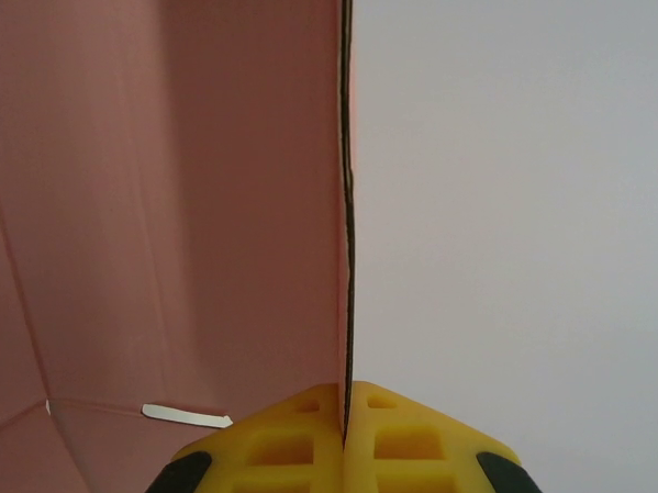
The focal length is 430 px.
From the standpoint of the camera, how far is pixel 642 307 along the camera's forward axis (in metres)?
0.32

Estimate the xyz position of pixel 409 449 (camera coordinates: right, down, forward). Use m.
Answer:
(0.014, 0.035, 0.072)

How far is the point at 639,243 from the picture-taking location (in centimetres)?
30.8

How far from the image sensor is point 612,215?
0.31 metres

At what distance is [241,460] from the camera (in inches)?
2.54

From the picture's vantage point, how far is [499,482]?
0.06 m

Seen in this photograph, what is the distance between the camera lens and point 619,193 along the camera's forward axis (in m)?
0.30

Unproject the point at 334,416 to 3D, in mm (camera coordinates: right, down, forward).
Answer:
(1, 30, 76)

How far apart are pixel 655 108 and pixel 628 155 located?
3.3cm

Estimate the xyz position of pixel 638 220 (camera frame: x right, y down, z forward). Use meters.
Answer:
(0.225, -0.019, 0.302)

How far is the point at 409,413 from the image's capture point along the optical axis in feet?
0.25

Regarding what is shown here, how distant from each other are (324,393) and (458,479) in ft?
0.11

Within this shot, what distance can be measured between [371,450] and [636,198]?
1.055ft

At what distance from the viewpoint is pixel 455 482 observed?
0.189 ft

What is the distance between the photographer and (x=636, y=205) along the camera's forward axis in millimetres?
300
